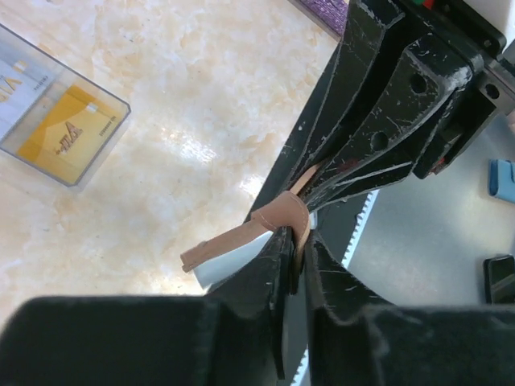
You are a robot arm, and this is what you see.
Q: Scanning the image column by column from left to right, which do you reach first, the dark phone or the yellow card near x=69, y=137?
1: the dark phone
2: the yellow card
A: 2
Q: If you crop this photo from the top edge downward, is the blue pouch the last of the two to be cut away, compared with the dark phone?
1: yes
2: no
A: 2
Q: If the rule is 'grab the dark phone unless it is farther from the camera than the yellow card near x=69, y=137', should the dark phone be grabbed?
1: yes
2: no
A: 2
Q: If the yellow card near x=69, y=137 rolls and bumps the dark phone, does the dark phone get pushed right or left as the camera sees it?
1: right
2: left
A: 1
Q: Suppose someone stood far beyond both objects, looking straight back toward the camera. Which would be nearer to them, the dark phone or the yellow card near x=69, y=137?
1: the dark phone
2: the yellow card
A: 1
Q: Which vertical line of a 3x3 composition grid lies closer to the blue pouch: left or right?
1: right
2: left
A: 1
